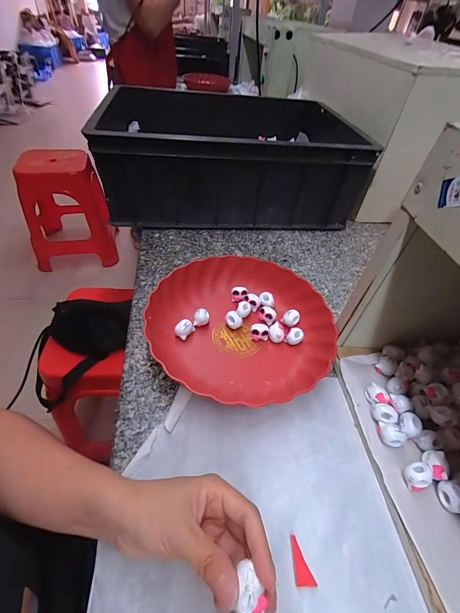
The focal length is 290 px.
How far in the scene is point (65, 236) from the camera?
2061mm

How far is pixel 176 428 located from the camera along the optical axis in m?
0.312

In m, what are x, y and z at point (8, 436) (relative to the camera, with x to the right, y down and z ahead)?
(-0.208, 0.122, 0.269)

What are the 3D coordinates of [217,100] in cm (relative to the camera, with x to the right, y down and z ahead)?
(-3.2, -53.4, 74.2)

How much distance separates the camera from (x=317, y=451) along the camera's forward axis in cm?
30.9

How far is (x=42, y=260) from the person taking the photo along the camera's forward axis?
1.626 metres

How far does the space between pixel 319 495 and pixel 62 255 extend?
1779 mm

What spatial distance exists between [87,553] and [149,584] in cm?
8.9

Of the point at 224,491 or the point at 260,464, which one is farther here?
the point at 260,464

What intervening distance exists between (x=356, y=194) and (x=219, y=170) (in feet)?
1.022

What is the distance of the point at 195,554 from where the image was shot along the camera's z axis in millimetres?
183

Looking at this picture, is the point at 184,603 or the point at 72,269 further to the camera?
the point at 72,269

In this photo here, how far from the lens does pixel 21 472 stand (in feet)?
0.801

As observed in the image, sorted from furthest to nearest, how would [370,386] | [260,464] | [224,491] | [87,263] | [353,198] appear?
1. [87,263]
2. [353,198]
3. [370,386]
4. [260,464]
5. [224,491]

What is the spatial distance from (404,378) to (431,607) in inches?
7.84

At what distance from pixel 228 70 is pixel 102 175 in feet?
6.459

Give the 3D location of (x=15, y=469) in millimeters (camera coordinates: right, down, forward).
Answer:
(-184, 140, 246)

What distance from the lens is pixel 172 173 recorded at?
0.532 metres

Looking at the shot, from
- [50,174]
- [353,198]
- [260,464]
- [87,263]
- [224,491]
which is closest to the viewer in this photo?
[224,491]

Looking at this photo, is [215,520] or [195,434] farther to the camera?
[195,434]

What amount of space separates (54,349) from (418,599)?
725mm

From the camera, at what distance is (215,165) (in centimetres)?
52.1

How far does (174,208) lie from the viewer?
645mm
